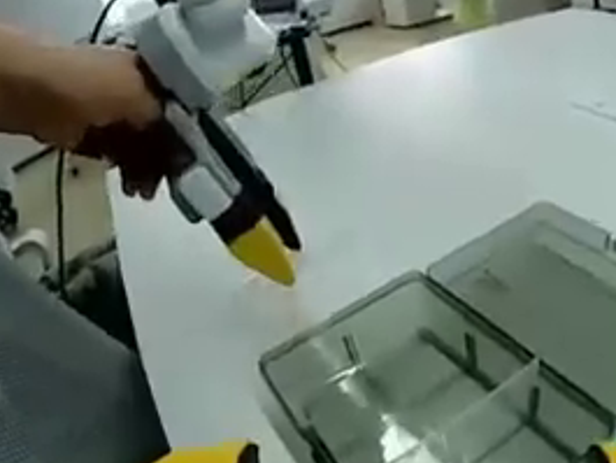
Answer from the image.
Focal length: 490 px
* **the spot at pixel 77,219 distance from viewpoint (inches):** 106.4
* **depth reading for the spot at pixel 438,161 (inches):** 20.3
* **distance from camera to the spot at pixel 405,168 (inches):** 20.6
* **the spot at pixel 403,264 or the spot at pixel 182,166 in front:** spot at pixel 182,166
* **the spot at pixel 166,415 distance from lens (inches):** 12.6
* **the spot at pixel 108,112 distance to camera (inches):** 10.6
